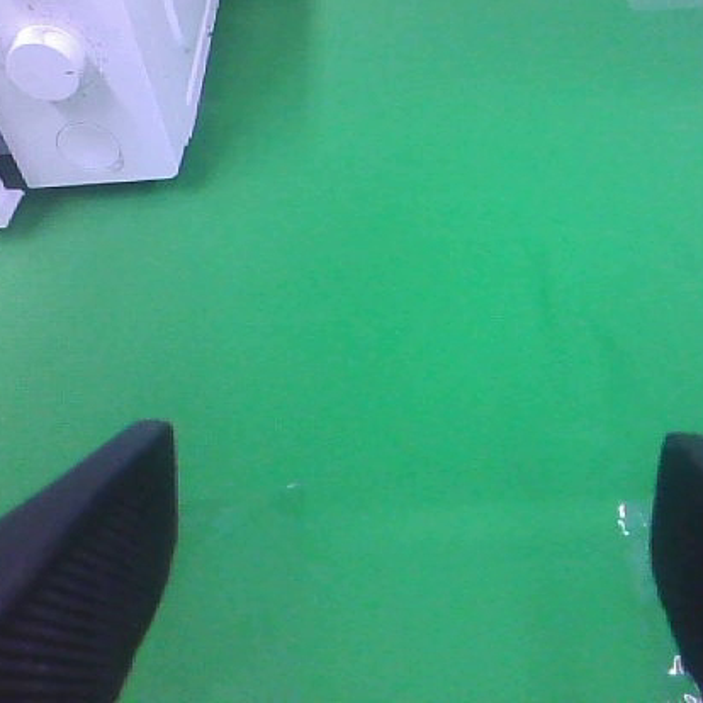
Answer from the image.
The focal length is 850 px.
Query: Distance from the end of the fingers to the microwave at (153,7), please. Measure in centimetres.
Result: approximately 42.6 centimeters
